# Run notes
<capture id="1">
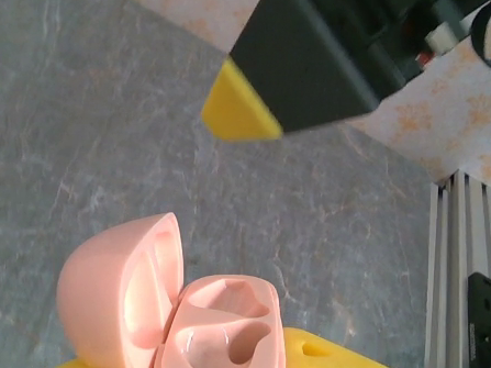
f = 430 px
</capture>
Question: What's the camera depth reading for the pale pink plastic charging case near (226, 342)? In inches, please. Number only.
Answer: 3.0

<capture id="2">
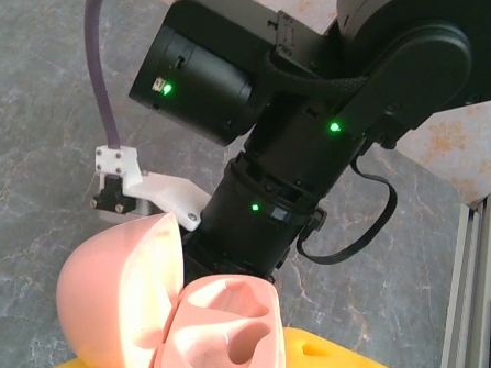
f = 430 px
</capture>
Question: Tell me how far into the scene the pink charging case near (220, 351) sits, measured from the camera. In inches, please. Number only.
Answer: 3.0

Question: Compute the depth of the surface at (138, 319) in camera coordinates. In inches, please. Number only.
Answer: 2.7

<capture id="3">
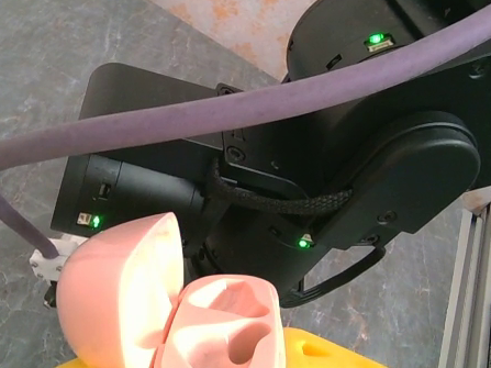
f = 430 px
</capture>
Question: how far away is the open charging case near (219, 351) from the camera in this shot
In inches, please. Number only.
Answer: 2.9

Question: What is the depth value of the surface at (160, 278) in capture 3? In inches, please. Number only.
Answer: 3.2

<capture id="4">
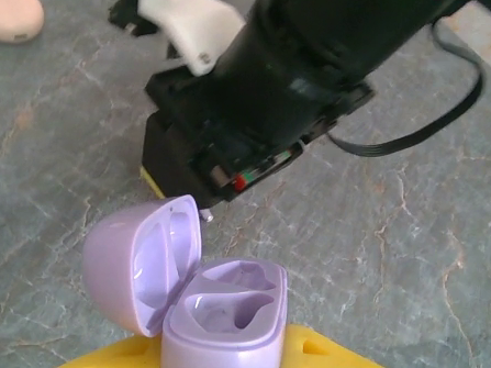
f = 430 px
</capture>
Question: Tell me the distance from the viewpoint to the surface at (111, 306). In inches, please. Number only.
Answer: 2.7

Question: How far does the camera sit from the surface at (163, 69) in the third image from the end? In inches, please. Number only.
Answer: 8.0

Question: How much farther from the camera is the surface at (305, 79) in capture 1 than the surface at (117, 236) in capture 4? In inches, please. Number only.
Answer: 3.4

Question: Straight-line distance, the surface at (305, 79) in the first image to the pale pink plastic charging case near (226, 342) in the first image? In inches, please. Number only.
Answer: 4.2

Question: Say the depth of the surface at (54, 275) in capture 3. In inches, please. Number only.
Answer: 9.2

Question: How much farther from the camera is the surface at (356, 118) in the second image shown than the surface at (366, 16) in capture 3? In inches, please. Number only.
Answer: 1.8

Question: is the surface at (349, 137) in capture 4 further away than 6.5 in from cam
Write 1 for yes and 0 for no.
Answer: 1

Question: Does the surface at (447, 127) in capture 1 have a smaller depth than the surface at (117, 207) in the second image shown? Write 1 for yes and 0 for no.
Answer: 0

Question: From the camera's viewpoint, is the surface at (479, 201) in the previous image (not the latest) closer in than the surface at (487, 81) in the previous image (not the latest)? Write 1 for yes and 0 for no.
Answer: 0

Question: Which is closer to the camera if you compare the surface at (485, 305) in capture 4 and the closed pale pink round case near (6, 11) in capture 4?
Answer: closed pale pink round case near (6, 11) in capture 4

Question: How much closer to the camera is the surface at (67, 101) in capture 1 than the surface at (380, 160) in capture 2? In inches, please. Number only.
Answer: 6.7

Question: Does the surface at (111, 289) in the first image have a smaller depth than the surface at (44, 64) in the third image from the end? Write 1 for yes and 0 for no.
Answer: 1

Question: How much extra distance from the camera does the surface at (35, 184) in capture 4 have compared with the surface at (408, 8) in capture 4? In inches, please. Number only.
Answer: 4.1

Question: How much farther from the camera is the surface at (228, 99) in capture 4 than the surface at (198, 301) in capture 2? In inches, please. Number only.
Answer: 4.5

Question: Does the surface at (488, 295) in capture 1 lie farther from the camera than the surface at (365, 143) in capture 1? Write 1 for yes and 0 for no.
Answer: 0

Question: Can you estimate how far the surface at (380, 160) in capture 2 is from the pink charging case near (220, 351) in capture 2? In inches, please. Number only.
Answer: 22.5

